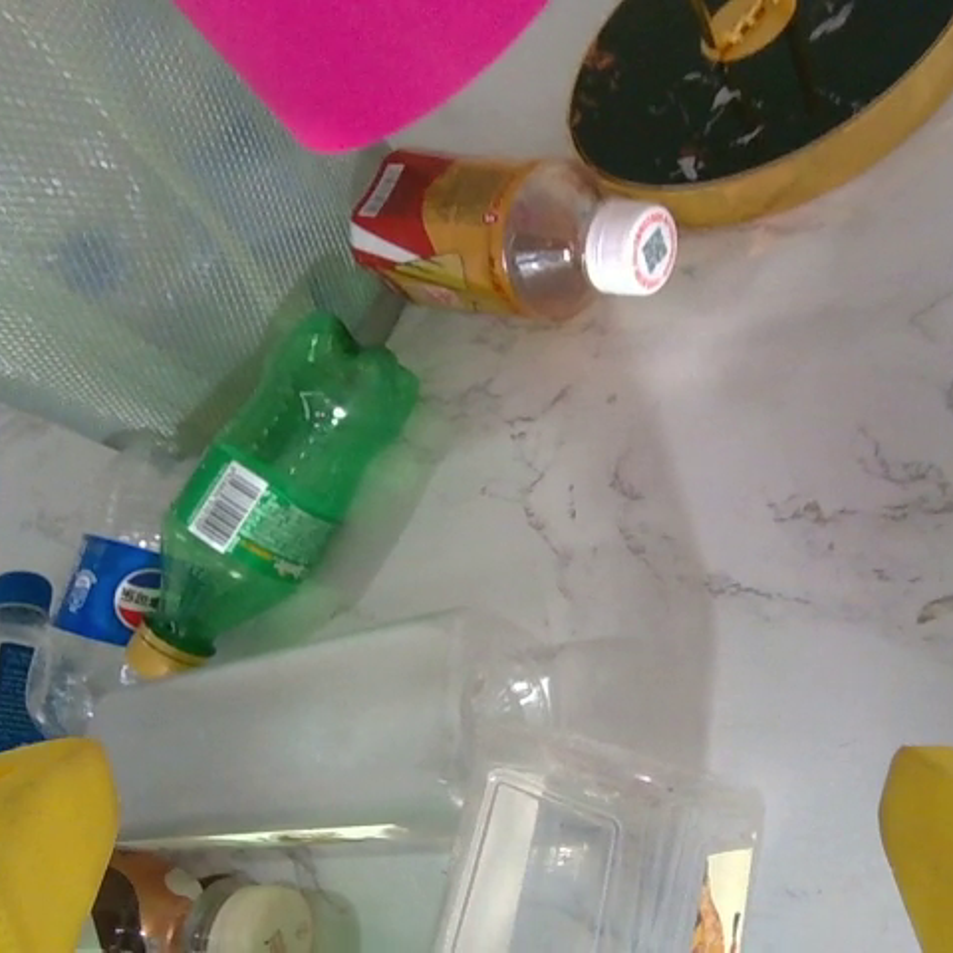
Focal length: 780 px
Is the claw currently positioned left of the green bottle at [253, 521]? no
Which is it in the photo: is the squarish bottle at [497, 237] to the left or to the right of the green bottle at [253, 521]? right
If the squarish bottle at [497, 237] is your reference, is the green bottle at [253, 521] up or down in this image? down
